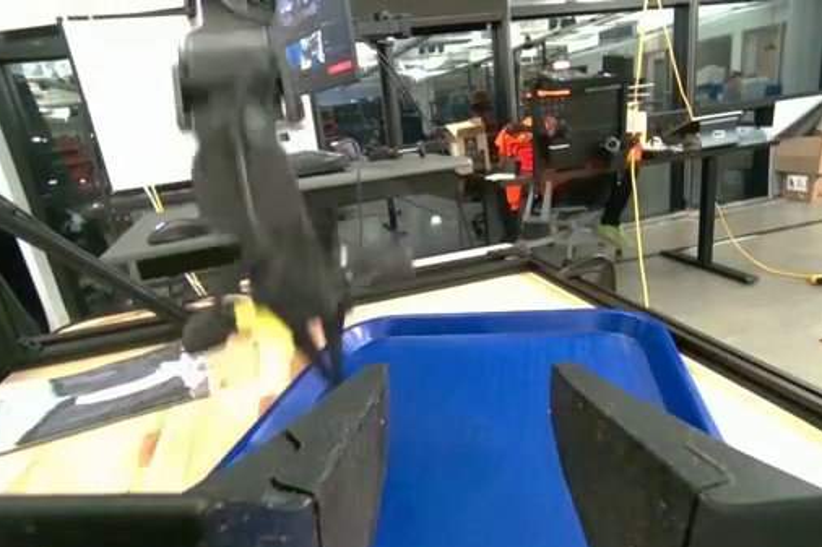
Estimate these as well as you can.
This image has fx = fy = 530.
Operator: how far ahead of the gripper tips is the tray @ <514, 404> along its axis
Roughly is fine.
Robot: The tray @ <514, 404>: 11 inches.
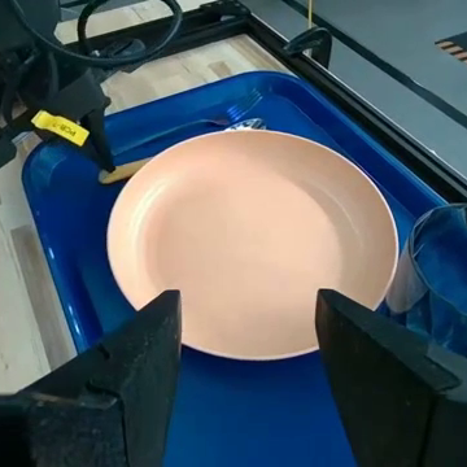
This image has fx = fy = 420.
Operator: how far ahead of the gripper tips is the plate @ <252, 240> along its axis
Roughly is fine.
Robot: The plate @ <252, 240>: 11 inches.
